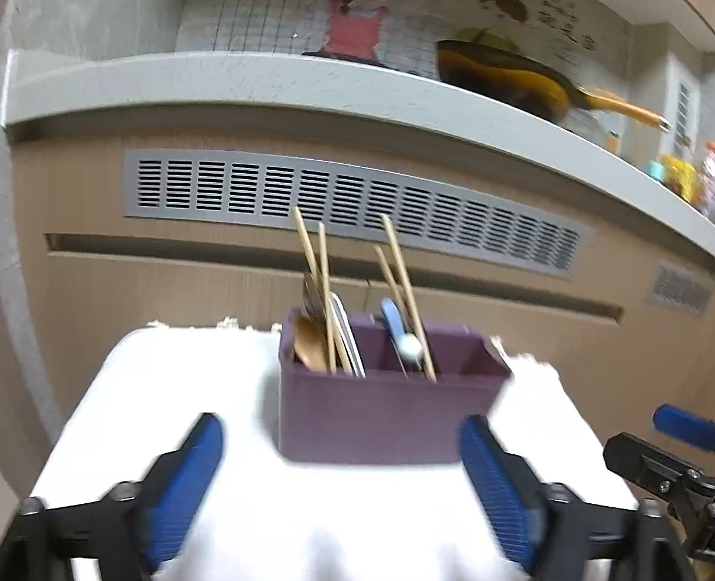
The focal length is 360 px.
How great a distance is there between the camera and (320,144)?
1.180ft

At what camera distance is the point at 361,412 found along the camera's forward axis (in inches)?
10.12

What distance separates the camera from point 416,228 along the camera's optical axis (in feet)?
1.337

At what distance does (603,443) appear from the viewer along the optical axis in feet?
2.109

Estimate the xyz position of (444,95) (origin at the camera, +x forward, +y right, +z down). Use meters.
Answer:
(0.325, 0.089, -0.200)

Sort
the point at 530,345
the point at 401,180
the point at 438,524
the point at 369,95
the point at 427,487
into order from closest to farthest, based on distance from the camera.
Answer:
the point at 438,524 → the point at 427,487 → the point at 369,95 → the point at 401,180 → the point at 530,345

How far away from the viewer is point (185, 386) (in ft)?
1.092

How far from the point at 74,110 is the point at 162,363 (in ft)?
1.034

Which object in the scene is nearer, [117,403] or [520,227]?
[117,403]

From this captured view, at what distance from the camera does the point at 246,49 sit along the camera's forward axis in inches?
29.64

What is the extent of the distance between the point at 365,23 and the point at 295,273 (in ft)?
2.494

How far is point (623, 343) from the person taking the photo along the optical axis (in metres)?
0.520

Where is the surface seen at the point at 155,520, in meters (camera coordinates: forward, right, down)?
(0.059, -0.045, 0.051)

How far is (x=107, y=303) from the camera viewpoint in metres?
0.400

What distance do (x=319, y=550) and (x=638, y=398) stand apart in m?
0.752

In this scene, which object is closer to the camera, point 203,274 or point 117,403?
point 117,403

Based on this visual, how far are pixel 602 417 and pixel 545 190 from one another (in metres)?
0.513

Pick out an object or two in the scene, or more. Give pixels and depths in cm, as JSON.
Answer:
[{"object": "white cloth", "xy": [339, 568], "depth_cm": 19.7}, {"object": "purple organizer", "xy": [386, 409], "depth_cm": 25.8}]
